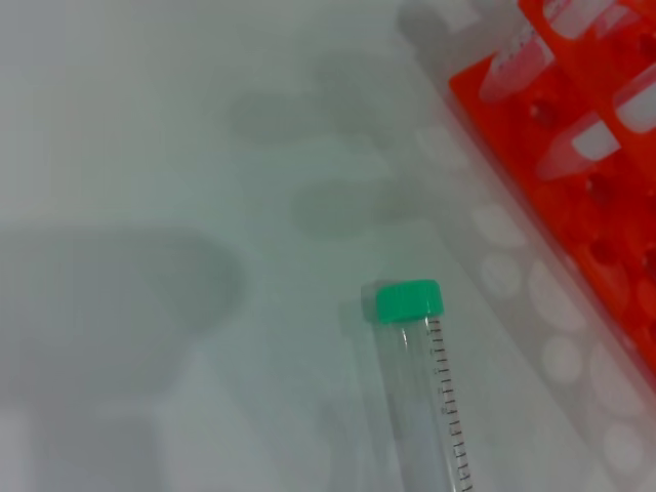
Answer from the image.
Operator: Could you estimate how far pixel x=16, y=324 is from the camera? (Unit: mm)
Robot: 170
Operator: Could you estimate how far pixel x=415, y=190 is from the camera? (Unit: mm)
Robot: 223
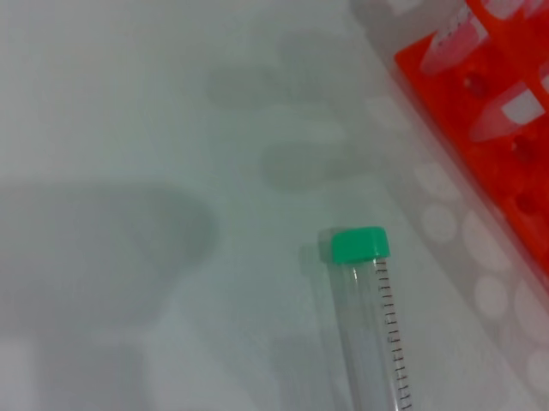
Operator: Could you estimate how far pixel x=34, y=61 is from the camera? (Unit: mm)
Robot: 185
Operator: Could you estimate how far pixel x=317, y=371 is from the camera? (Unit: mm)
Robot: 185
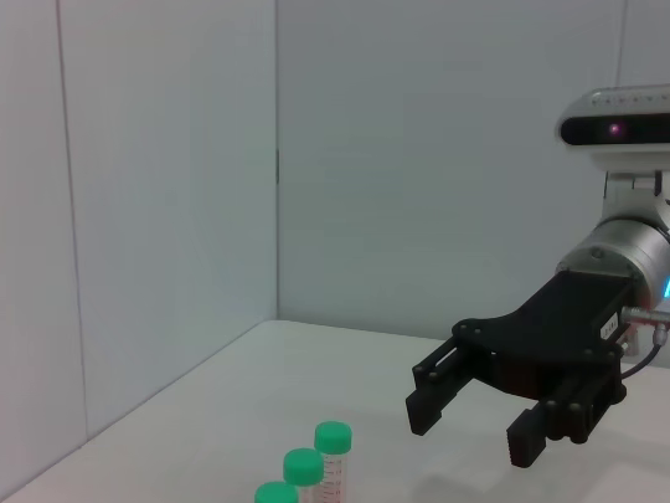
Operator: Could you estimate how far pixel x=504, y=167 is from the camera? (Unit: mm)
Robot: 895
Operator: Could you estimate how far pixel x=46, y=475 is from the camera? (Unit: mm)
Robot: 593
